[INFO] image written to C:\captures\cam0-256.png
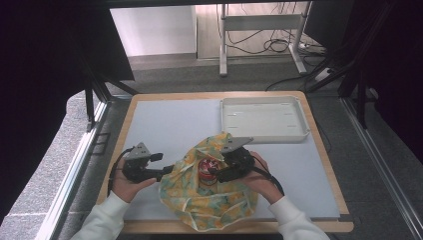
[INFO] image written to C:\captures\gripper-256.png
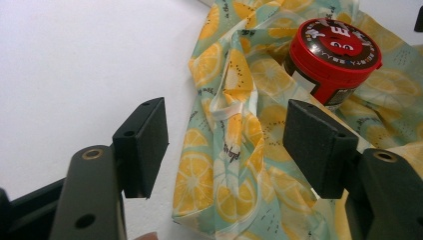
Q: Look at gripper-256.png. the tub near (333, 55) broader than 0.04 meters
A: yes
